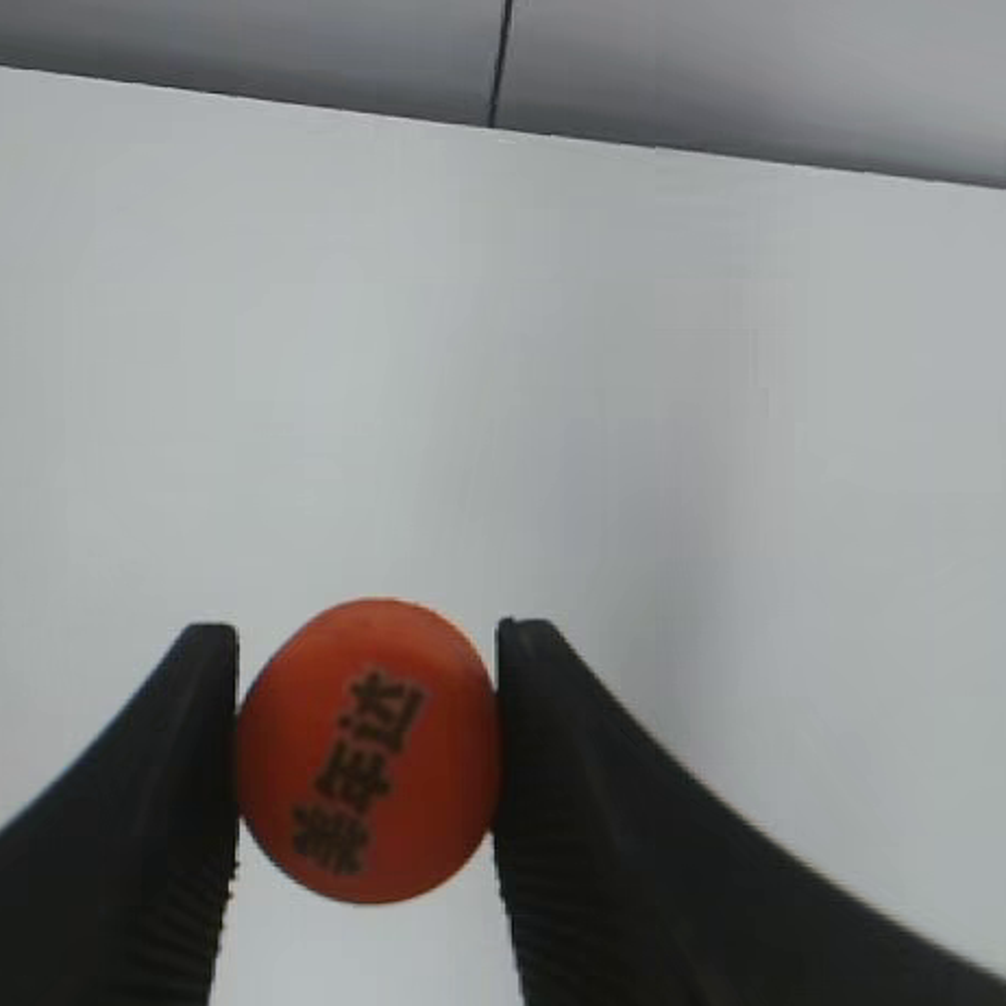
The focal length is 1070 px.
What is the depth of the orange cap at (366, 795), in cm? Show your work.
Physical span: about 3.1 cm
Endpoints: (366, 599), (366, 904)
Apparent span = 904 - 599 = 305 px
Depth = focal length * physical span / apparent span = 1070 * 3.1 / 305 = 10.9 cm
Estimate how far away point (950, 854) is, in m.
0.412
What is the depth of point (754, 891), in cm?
7.0
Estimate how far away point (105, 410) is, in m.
0.469
